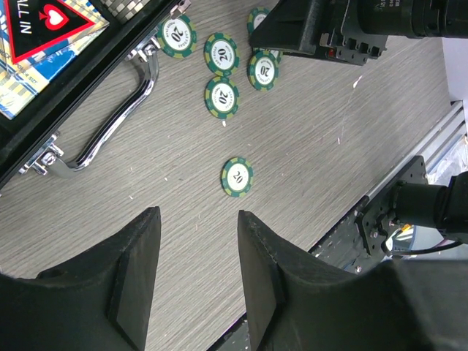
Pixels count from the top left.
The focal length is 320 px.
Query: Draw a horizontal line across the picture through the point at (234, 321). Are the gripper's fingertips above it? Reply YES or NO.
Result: YES.
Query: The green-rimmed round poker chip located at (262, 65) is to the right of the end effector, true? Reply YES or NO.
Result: YES
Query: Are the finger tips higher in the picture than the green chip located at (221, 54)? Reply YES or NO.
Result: NO.
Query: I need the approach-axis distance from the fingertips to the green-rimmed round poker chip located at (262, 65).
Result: Close to 21.5 centimetres.
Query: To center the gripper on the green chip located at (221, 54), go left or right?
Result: My answer: right.
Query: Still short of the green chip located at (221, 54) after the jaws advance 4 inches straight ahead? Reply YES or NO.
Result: YES
